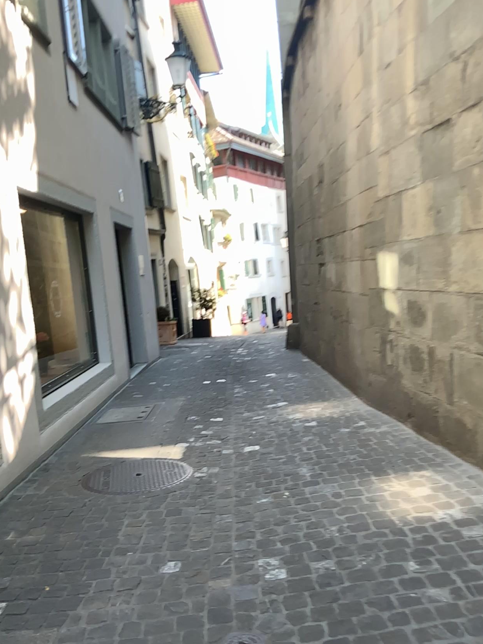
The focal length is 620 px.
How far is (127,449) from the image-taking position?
4.74m

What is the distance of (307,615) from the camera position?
227 cm

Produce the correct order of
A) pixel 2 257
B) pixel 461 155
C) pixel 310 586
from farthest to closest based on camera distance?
pixel 2 257 → pixel 461 155 → pixel 310 586

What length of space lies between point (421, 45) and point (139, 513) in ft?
11.1

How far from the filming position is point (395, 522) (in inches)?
116

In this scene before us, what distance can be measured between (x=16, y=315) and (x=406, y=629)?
10.7 ft

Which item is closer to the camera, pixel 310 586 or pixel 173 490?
pixel 310 586

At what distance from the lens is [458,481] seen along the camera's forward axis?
3.38 m

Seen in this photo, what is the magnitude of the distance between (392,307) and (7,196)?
294 cm

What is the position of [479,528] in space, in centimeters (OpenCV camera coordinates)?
(109, 94, 279)

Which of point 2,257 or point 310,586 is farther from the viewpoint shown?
point 2,257

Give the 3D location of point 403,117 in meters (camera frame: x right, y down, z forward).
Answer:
(1.13, -1.42, 4.33)

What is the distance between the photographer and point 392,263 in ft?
15.5

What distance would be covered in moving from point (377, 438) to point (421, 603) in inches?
86.5

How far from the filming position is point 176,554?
9.49 ft

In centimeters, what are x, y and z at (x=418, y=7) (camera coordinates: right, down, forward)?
(115, -205, 407)

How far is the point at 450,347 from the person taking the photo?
12.4ft

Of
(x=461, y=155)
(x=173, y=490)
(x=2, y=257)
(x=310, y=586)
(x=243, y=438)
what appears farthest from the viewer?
(x=243, y=438)

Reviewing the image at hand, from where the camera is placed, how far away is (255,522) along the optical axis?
10.4ft

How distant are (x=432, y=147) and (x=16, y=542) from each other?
3305mm

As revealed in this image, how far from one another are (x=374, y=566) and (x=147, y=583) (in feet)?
3.19

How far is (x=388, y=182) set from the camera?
4696mm

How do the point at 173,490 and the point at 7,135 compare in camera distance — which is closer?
the point at 173,490
